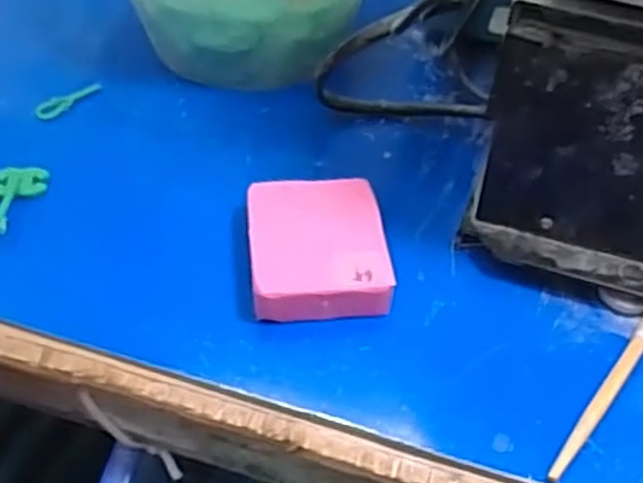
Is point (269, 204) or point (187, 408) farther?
point (269, 204)

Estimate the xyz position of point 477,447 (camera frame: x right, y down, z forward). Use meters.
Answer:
(0.058, 0.077, 0.283)

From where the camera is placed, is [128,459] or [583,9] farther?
[128,459]

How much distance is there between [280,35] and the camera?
1.361ft

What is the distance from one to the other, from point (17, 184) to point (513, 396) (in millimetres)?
246

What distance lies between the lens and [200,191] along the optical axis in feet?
1.257

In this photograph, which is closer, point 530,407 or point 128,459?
point 530,407

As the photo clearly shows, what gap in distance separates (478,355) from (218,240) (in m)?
0.130

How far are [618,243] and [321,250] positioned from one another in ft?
0.429

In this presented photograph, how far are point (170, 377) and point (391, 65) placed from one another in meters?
0.253

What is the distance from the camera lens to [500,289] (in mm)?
340

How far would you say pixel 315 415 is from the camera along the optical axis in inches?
11.46

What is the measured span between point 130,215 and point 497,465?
20.2 centimetres

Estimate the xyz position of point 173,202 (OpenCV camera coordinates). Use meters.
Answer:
(-0.072, -0.019, 0.377)

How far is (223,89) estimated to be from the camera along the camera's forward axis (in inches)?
17.42

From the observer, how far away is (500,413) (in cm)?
29.1

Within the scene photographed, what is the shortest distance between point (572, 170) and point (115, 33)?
0.303m

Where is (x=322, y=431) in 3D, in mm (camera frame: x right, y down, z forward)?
(1, 71, 288)

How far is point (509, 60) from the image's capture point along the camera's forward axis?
0.285 meters

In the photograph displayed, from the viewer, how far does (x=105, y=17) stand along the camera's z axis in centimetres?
49.5

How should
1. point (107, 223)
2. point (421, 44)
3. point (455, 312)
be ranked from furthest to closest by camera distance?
point (421, 44) > point (107, 223) > point (455, 312)

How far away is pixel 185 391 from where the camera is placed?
0.301 m

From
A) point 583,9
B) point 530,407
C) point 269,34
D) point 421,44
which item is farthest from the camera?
point 421,44
